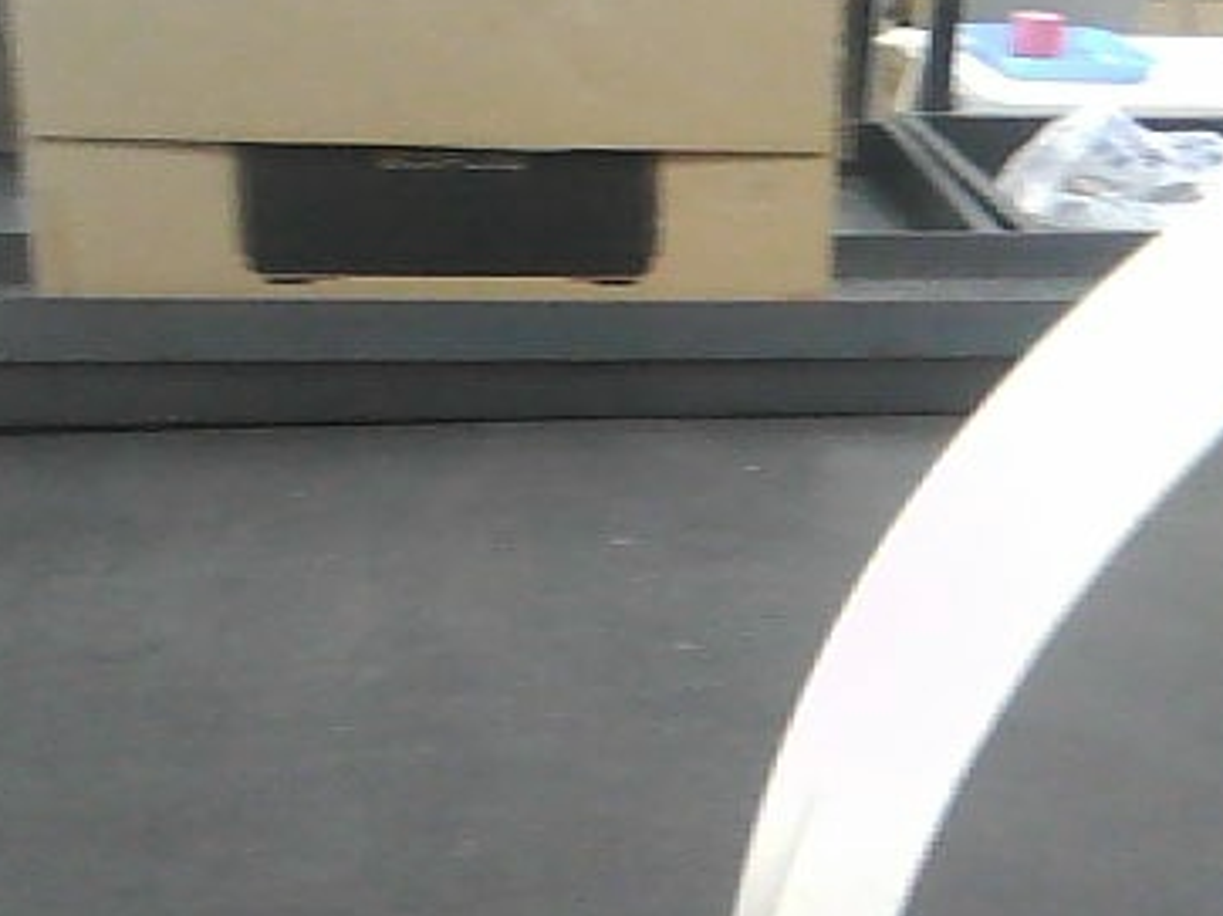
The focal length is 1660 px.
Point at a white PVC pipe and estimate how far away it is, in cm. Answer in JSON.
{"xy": [1187, 336], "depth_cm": 9.8}
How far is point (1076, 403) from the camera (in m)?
0.100
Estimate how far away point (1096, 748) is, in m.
0.733
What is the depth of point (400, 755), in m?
0.705
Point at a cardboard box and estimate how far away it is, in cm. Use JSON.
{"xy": [288, 99], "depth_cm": 91.2}
